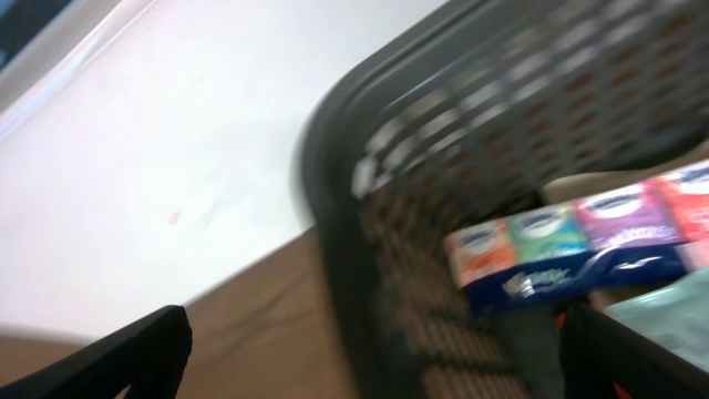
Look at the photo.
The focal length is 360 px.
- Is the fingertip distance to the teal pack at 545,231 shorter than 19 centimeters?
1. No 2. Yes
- 1. No
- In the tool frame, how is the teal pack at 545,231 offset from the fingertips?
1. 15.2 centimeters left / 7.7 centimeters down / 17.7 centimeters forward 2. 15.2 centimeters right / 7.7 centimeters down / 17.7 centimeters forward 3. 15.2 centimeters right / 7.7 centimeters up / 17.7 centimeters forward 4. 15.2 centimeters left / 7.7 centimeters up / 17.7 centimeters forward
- 2. 15.2 centimeters right / 7.7 centimeters down / 17.7 centimeters forward
